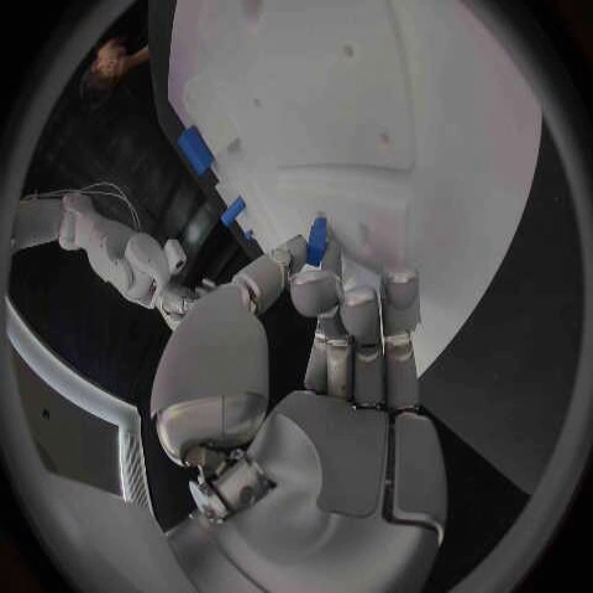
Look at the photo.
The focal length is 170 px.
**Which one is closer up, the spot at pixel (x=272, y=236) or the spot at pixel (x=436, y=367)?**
spot at pixel (x=436, y=367)

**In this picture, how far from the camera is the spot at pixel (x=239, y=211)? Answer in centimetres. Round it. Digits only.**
21

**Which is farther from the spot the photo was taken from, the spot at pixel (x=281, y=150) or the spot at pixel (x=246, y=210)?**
spot at pixel (x=246, y=210)

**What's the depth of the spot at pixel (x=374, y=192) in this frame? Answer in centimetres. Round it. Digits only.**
8

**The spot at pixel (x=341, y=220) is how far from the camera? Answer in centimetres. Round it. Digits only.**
11

